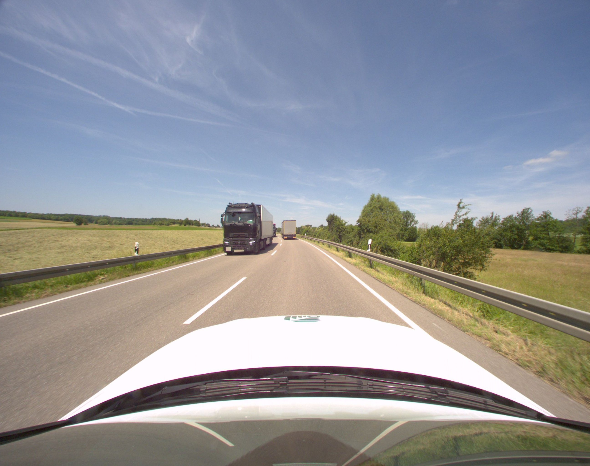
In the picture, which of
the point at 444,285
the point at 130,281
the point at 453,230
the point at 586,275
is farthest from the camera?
the point at 586,275

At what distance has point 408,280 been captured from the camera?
613 centimetres

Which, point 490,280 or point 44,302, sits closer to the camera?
point 44,302

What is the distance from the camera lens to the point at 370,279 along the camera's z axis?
23.1ft

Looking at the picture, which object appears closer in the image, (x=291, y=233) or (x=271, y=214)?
(x=271, y=214)

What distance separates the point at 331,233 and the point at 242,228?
25.3m

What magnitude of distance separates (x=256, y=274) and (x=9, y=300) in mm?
6044

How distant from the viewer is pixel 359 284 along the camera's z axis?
6.42 m

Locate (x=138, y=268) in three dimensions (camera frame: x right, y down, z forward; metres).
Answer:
(-6.81, 1.53, 9.37)

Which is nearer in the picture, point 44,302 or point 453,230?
point 44,302

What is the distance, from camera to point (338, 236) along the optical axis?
3751cm

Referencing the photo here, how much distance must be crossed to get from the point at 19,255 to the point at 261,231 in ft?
88.8

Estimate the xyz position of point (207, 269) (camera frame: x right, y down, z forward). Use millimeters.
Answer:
(-4072, 1650, 9774)

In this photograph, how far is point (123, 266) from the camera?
29.1 ft

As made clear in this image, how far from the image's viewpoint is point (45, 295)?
5651mm

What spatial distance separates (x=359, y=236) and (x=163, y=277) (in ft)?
79.1

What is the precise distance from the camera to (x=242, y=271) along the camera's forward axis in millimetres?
9115

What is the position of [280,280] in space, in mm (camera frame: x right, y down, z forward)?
(-617, 1570, 7198)

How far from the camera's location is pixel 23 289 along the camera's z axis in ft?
18.2

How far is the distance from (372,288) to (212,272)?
244 inches

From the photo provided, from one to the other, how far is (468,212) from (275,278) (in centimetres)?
1031

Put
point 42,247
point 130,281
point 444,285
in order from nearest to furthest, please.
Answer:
point 444,285, point 130,281, point 42,247

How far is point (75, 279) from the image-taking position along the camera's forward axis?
26.9 ft
